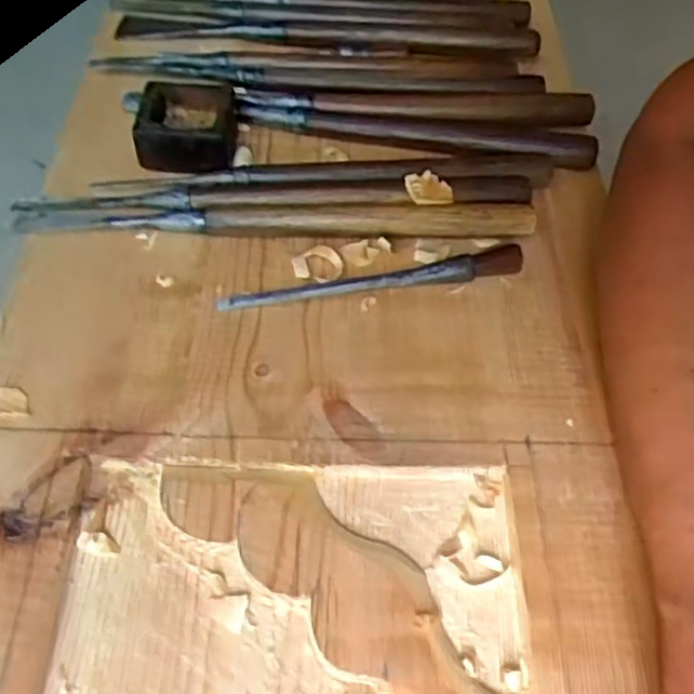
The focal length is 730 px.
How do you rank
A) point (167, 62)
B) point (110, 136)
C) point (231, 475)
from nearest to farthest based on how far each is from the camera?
point (231, 475)
point (110, 136)
point (167, 62)

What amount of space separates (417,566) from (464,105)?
26.6 cm

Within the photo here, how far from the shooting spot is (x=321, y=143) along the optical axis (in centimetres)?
41.0

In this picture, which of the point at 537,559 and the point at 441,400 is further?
the point at 441,400

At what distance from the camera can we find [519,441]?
305 mm

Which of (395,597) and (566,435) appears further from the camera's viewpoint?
(566,435)

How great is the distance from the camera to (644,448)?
0.266 meters

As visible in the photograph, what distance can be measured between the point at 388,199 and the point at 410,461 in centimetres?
13.9

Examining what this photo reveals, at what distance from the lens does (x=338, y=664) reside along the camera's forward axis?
0.835 ft

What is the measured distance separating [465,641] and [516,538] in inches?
1.71

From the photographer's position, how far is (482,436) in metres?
0.306

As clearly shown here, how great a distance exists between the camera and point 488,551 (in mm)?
285

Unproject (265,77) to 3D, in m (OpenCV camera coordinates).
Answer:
(-0.049, -0.161, 0.438)

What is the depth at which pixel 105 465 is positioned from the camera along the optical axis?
0.981ft

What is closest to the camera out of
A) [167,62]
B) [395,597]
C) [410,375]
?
[395,597]

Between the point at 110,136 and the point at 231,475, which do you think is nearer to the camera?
the point at 231,475

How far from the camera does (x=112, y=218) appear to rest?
14.41 inches

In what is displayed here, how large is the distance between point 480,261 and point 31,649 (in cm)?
24.4

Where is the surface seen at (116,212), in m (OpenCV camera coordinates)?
(-0.116, -0.068, 0.368)

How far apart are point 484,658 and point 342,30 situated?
0.381 m

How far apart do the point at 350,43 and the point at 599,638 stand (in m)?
0.365

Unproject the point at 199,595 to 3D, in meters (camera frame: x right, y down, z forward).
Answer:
(-0.054, 0.091, 0.270)

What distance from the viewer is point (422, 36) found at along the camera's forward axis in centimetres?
46.5
